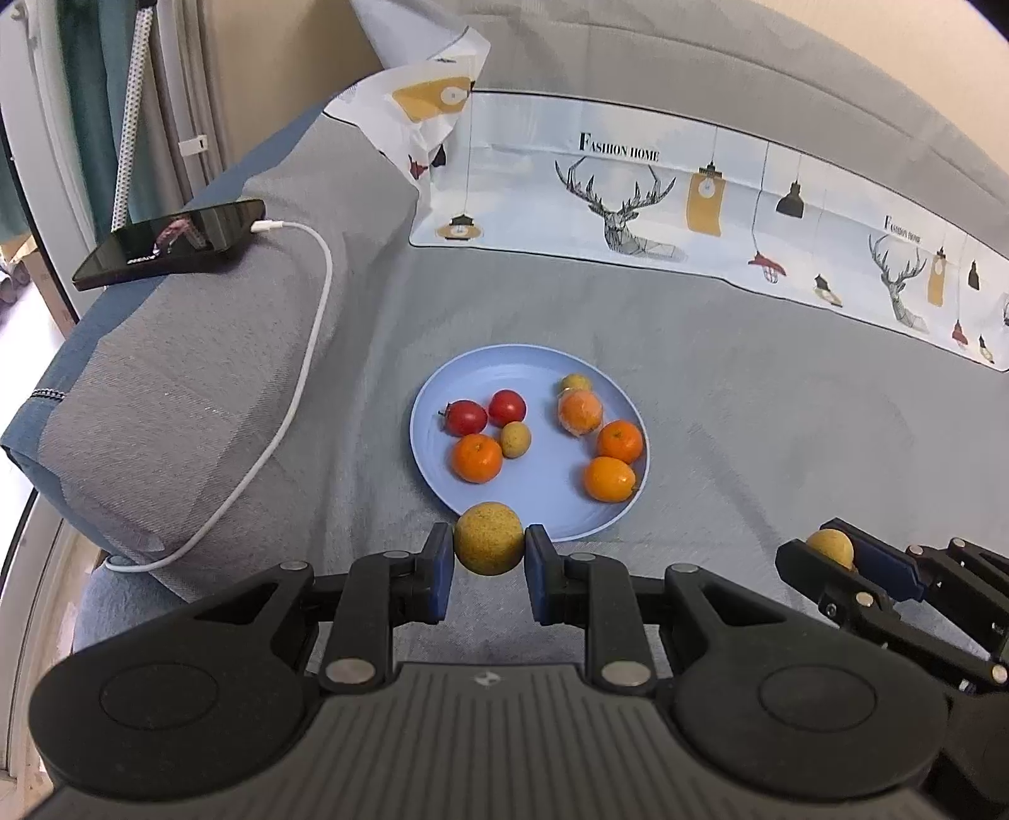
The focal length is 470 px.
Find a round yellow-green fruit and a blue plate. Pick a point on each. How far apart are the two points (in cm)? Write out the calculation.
Round yellow-green fruit: at (516, 436), depth ≈ 37.3 cm
Blue plate: at (541, 485), depth ≈ 36.8 cm
Gap across the image ≈ 4.3 cm
Depth gap = 37.3 - 36.8 = 0.5 cm
Straight-line distance = sqrt(gap across the image^2 + depth gap^2) = sqrt(4.3^2 + 0.5^2) = 4.3 cm
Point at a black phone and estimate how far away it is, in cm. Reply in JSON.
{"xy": [190, 240], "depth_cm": 25.6}
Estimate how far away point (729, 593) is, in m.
0.082
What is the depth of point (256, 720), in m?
0.045
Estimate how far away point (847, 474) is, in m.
0.406
